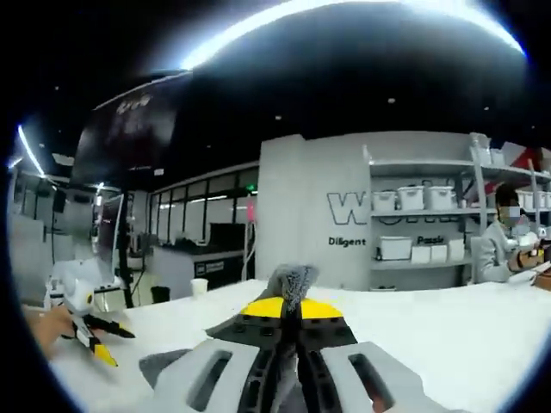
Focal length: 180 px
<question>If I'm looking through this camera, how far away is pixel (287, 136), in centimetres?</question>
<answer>About 281.8 centimetres.</answer>
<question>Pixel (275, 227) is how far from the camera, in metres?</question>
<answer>About 2.723 metres.</answer>
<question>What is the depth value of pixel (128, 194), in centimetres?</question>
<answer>About 347.9 centimetres.</answer>
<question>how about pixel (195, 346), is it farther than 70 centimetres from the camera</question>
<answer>No.</answer>
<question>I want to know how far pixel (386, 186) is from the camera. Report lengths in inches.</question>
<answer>About 88.0 inches.</answer>
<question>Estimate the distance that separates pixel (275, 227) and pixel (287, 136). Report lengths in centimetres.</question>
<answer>About 150.1 centimetres.</answer>
